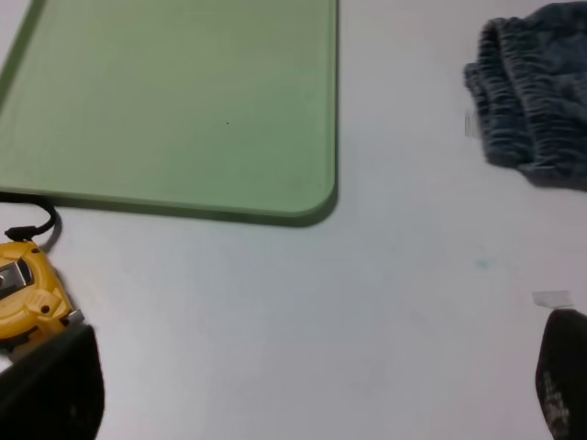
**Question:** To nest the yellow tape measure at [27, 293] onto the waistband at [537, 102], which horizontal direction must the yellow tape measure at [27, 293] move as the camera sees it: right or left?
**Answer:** right

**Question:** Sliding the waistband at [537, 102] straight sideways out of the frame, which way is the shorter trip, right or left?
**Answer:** right

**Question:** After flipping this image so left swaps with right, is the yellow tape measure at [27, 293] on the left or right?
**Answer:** right

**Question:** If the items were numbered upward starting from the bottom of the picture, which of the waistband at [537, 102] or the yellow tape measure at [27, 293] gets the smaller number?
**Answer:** the yellow tape measure

